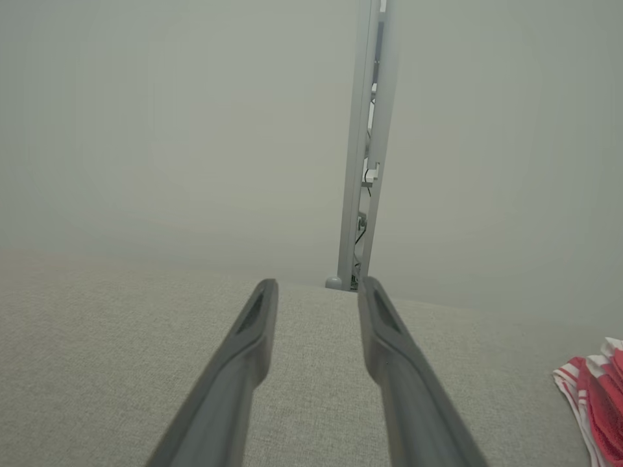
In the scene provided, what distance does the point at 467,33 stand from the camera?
1.790 feet

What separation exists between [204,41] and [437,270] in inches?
25.37

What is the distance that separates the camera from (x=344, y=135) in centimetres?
63.2

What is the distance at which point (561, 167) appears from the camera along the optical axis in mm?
572

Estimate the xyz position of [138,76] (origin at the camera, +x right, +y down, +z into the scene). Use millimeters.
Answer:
(-342, -310, 653)

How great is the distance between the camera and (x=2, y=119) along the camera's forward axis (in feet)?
2.369

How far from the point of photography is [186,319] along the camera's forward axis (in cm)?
33.3

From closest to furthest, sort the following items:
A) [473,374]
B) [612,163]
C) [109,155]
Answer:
[473,374]
[612,163]
[109,155]

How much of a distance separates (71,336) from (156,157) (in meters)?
0.490

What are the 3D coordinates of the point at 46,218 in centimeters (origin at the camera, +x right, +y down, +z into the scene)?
(-66.2, -3.7, 79.4)

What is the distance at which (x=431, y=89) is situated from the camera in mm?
583

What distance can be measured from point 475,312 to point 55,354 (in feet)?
1.495

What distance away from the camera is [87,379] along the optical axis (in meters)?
0.248

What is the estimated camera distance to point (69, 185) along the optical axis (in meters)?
0.753

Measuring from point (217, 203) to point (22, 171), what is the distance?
0.491 metres

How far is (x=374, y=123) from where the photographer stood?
62.3cm

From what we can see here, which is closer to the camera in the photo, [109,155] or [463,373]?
[463,373]

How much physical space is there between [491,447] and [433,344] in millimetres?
116

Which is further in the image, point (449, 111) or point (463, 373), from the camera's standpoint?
point (449, 111)

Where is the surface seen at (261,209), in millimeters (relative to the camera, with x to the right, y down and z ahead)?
(-109, -51, 703)

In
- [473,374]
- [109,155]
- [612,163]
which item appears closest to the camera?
[473,374]

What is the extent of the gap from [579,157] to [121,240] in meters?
0.975

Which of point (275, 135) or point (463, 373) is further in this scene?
point (275, 135)
